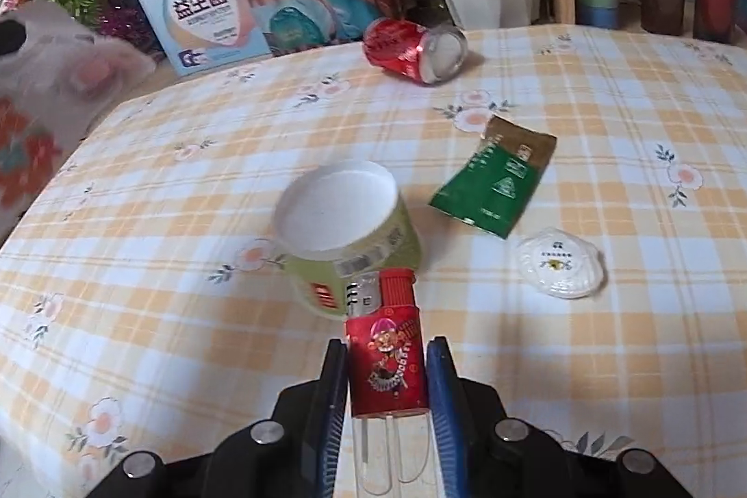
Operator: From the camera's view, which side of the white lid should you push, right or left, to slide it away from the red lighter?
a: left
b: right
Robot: a
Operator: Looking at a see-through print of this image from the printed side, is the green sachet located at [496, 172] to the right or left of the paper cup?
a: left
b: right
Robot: b
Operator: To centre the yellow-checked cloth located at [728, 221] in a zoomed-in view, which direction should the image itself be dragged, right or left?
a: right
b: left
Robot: b
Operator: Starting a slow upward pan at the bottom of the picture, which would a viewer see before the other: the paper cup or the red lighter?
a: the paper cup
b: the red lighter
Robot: b
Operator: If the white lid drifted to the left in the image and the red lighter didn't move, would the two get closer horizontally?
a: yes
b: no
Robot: a
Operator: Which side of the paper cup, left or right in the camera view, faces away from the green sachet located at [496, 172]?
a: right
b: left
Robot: b
